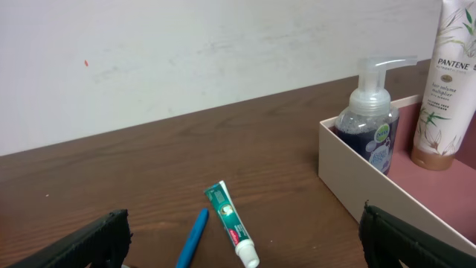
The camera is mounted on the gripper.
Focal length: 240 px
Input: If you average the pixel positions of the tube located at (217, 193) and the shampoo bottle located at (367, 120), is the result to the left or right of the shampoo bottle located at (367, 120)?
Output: Left.
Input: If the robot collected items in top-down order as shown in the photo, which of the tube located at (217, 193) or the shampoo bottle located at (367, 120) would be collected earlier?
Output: The shampoo bottle.
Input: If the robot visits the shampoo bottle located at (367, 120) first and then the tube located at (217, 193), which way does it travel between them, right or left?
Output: Left.
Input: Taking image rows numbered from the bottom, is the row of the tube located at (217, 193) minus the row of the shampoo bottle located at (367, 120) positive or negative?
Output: Negative.
